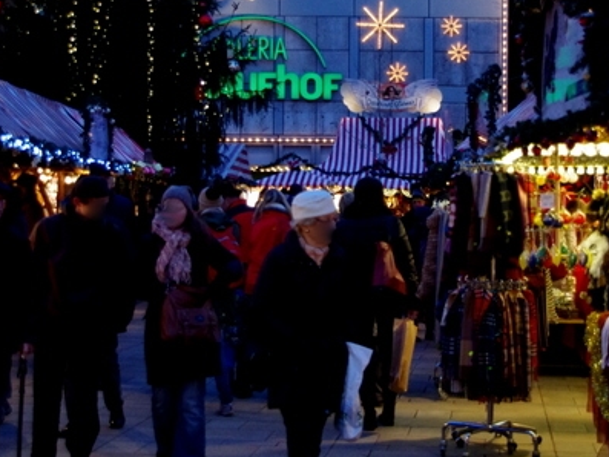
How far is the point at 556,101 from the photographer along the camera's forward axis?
11.4m

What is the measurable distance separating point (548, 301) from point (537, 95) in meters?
1.91

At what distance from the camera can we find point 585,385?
12.7 m

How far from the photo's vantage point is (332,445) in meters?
9.24

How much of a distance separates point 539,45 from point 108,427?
18.7ft

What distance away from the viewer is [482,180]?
1024 cm

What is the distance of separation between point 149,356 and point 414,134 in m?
24.3

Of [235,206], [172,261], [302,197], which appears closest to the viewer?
[302,197]

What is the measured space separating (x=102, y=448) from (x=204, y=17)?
15.5 m

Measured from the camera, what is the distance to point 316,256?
6459mm

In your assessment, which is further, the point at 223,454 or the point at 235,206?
the point at 235,206

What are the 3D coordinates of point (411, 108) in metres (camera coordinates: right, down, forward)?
(2.67, -2.99, 34.21)

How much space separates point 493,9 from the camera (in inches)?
1621

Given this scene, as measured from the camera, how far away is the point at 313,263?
252 inches

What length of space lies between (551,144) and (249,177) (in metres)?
19.6

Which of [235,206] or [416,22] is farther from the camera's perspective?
[416,22]

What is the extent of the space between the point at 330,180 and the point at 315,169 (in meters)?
1.14

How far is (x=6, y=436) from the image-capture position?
964 cm

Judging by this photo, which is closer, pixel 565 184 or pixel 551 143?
pixel 551 143

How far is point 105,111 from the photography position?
66.9ft

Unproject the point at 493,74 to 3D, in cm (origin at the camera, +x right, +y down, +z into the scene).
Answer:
(384, -313, 2792)

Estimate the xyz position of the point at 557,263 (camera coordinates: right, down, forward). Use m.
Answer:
(2.51, 0.34, 13.67)

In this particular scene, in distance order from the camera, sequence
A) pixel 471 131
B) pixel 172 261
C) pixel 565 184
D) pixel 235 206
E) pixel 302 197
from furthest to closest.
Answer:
pixel 471 131 > pixel 565 184 > pixel 235 206 > pixel 172 261 > pixel 302 197
